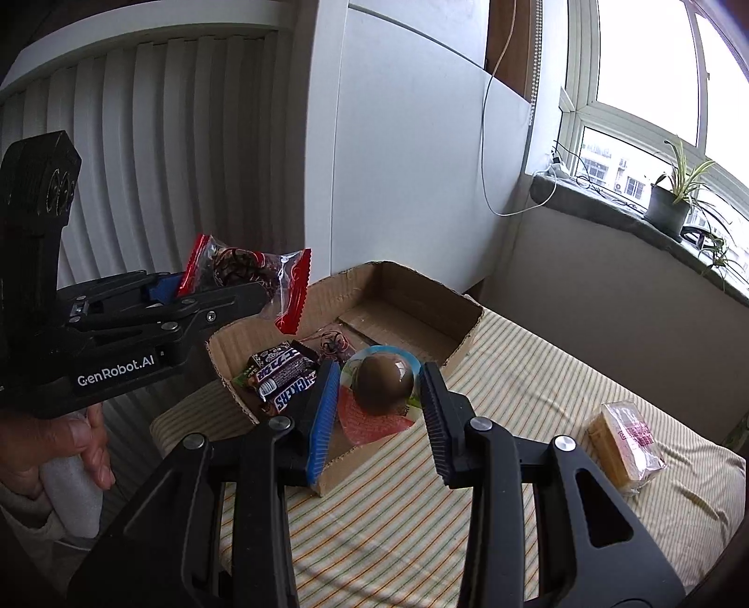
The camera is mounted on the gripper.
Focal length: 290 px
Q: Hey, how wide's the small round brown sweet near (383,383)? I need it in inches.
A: 0.9 in
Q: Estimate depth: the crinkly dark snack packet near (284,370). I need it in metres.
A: 0.253 m
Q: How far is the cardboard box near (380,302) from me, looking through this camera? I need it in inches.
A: 15.8 in
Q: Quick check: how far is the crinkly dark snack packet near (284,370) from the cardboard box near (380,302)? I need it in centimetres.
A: 18.5 cm
